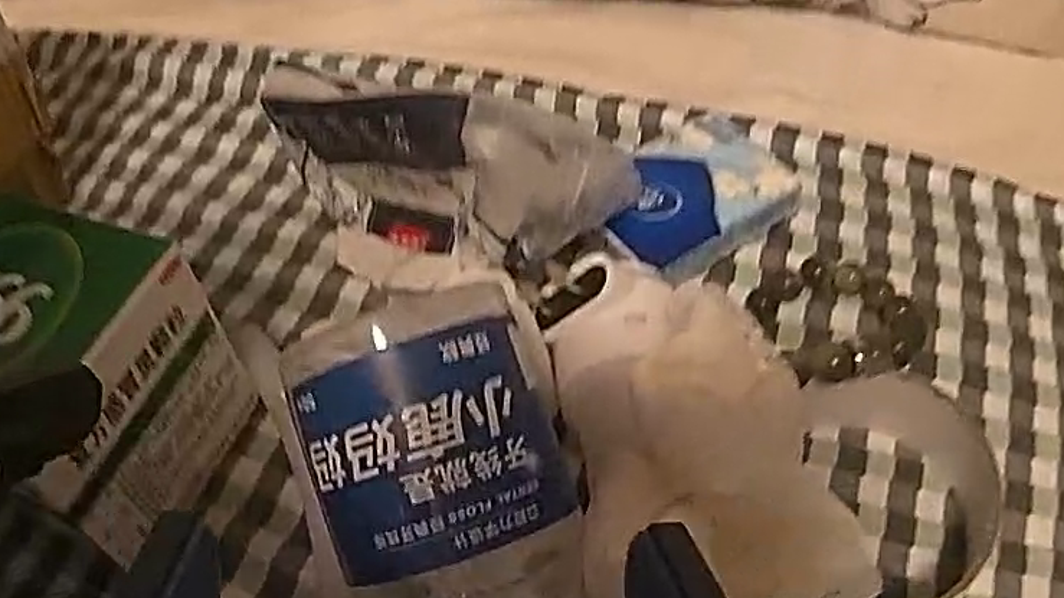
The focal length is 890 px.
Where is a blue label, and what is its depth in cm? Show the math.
Location: (436, 458)
Endpoints: (319, 492), (542, 411)
Span in pixels = √((542 - 319)² + (492 - 411)²) = 237 px
True span ≈ 5.4 cm
Depth = focal length × true span / span in pixels = 890 × 5.4 / 237 = 20.3 cm
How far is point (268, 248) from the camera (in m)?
0.339
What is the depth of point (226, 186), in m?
0.367
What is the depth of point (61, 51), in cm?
44.8
